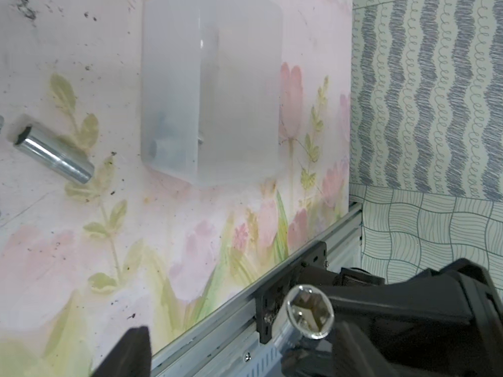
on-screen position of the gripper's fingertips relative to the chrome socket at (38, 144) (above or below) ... below
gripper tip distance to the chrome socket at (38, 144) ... 0.175 m
